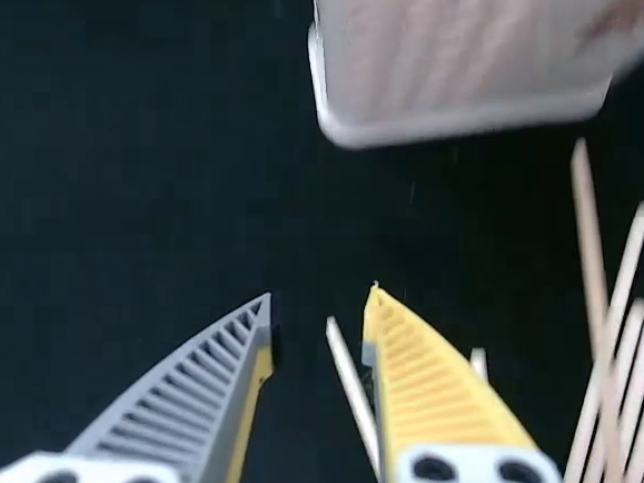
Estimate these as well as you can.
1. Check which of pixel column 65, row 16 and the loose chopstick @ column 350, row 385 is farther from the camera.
Pixel column 65, row 16
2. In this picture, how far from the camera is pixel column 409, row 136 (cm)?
24.2 cm
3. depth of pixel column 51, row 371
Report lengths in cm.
22.2 cm
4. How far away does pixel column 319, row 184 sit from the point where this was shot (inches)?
9.4 in
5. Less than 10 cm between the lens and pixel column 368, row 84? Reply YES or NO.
NO
